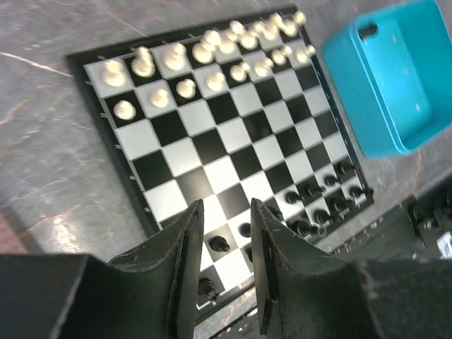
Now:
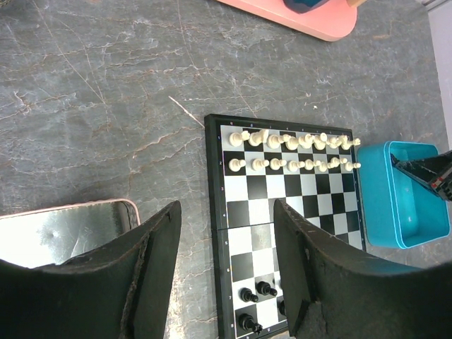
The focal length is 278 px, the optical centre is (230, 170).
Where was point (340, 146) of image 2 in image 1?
[281, 32]
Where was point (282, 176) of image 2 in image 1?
[202, 101]
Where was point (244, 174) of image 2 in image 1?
[144, 117]
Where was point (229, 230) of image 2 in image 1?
[146, 193]
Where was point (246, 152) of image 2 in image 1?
[138, 89]
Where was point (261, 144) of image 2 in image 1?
[157, 70]
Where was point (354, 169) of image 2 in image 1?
[313, 57]
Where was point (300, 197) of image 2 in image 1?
[238, 119]
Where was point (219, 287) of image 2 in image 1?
hidden
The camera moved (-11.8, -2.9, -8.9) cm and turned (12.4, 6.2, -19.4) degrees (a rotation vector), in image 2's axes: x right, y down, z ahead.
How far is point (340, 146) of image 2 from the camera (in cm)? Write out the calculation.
Same point in image 1: (281, 32)
Lens distortion: small
With the camera's turn undone = (281, 32) rotated by (-12.4, -6.2, 19.4) degrees = (278, 119)
Disparity in x = 278 − 340 = -62 px
Pixels from centre = 278 − 230 = 48 px
Depth = (focal length × move right − pixels from centre × move ahead) ÷ disparity = (278 × (-11.8) − 48 × (-8.9)) ÷ (-62) = (-3280.4 − (-427.2)) ÷ (-62) = -2853.2 ÷ (-62) = 46.0 cm
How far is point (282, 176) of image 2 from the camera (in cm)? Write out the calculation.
Same point in image 1: (202, 101)
Lens distortion: small
With the camera's turn undone = (202, 101) rotated by (-12.4, -6.2, 19.4) degrees = (187, 151)
Disparity in x = 187 − 282 = -95 px
Pixels from centre = 187 − 230 = -43 px
Depth = (focal length × move right − pixels from centre × move ahead) ÷ disparity = (278 × (-11.8) − (-43) × (-8.9)) ÷ (-95) = (-3280.4 − 382.7) ÷ (-95) = -3663.1 ÷ (-95) = 38.6 cm
